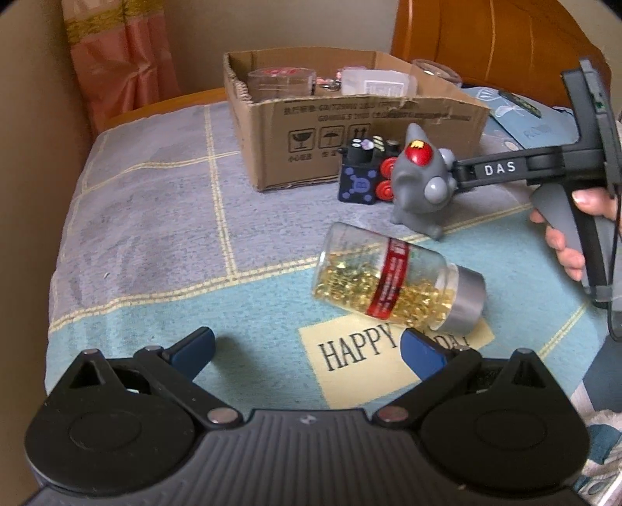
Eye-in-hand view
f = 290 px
Ranking pixel (233, 85) and pixel (402, 309) by distance from the camera, which comes out farther? Answer in a sentence.
=> The farther one is pixel (233, 85).
Work out how far pixel (371, 85) is from the camera's viewpoint. [m] Tell me briefly.
=> Roughly 0.296 metres from the viewpoint.
How much distance separates the camera from pixel (102, 118) (m)? Answer in a sentence.
=> That's 0.502 metres.
Could you check which is nearer to the camera, pixel (498, 109) or pixel (172, 265)? Tell me briefly.
=> Pixel (172, 265).
